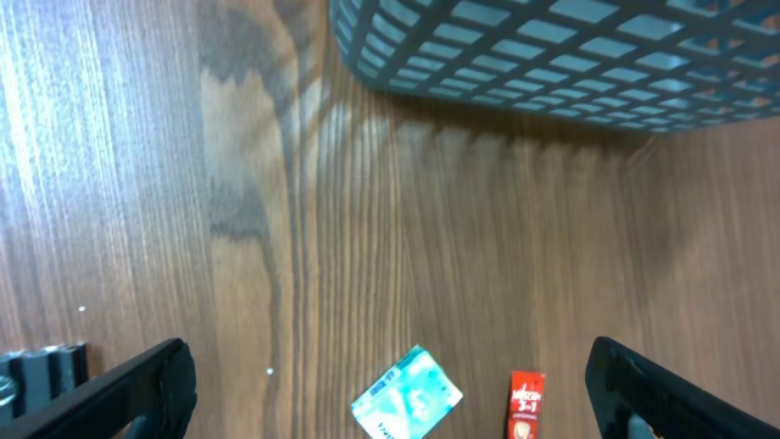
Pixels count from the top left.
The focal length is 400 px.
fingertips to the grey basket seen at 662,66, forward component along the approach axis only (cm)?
Estimated 15.3 cm.
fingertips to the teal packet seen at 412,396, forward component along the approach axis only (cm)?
Estimated 14.6 cm.
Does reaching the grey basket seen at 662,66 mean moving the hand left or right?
I'd say right.
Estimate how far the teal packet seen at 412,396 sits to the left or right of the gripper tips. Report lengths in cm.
1.7 cm to the right to line up with the teal packet seen at 412,396.
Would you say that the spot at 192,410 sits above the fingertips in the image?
No.
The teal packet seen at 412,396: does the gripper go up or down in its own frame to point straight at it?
For pointing at the teal packet seen at 412,396, the required vertical shift in the gripper's own frame is down.
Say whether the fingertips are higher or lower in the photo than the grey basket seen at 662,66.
In the photo, the fingertips appear lower than the grey basket seen at 662,66.
